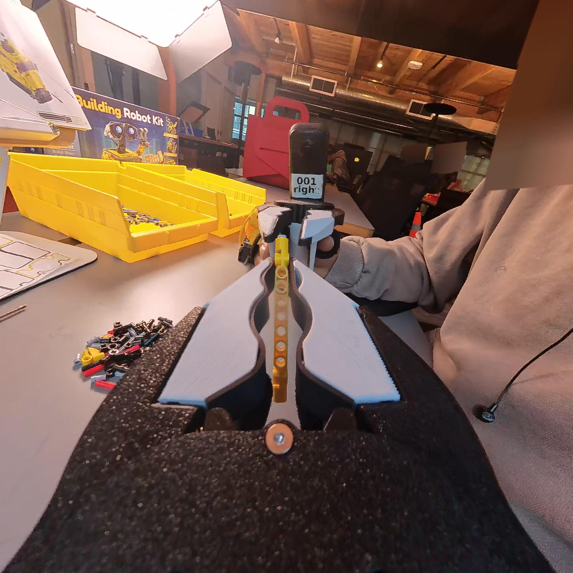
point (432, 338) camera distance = 15 inches
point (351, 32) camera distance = 115 inches
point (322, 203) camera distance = 11 inches
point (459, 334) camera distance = 10 inches
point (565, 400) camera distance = 6 inches
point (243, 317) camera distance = 4 inches
